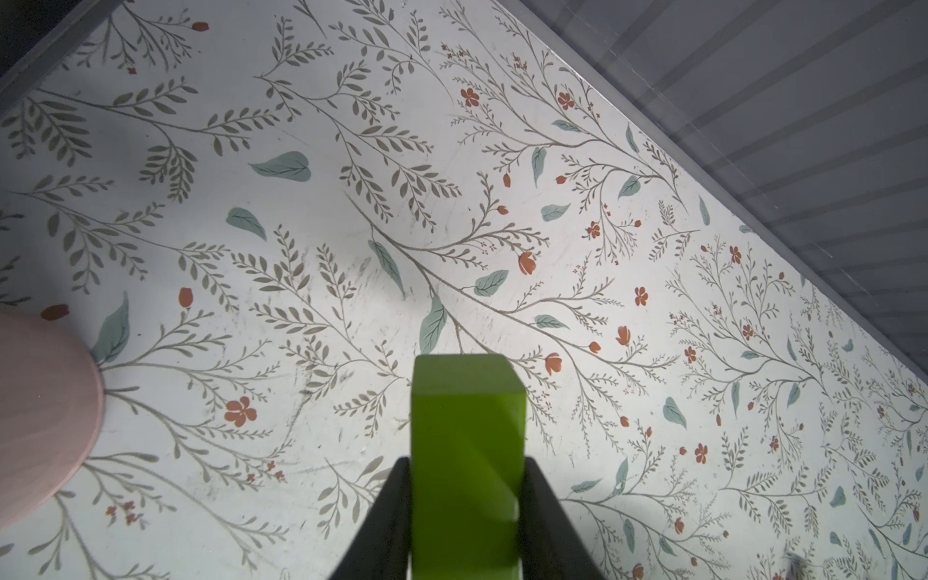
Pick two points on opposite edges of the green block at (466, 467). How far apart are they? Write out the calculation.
Actual span ≈ 2.8 cm
Opposite edges: (411, 467), (523, 467)
Apparent span = 523 − 411 = 112 px
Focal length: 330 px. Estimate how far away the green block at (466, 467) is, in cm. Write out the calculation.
Depth = focal length × actual span / apparent span = 330 × 2.8 / 112 = 8.2 cm
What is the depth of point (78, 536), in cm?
14.4
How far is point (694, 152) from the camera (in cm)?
36.1
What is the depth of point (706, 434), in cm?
29.1
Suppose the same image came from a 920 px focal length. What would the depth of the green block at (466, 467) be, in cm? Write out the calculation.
Depth = focal length × actual span / apparent span = 920 × 2.8 / 112 = 23.0 cm
